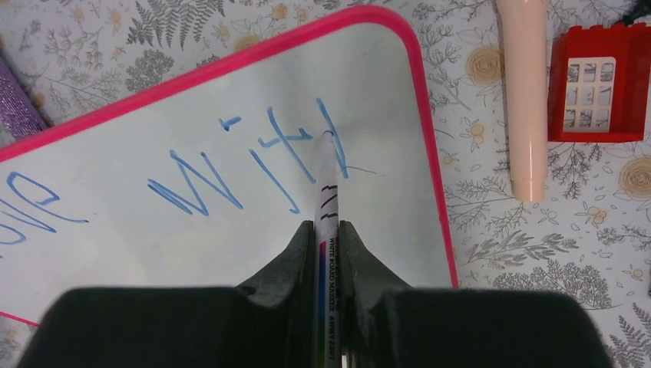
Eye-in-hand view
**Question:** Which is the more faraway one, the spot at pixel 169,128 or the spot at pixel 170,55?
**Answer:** spot at pixel 170,55

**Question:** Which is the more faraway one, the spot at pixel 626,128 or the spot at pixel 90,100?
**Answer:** spot at pixel 90,100

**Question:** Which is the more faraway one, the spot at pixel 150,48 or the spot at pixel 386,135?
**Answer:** spot at pixel 150,48

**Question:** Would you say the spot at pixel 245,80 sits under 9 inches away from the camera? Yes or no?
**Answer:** Yes

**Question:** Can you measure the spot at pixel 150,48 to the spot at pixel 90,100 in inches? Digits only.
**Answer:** 4.5

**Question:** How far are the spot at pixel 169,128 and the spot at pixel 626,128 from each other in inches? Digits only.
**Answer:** 14.7

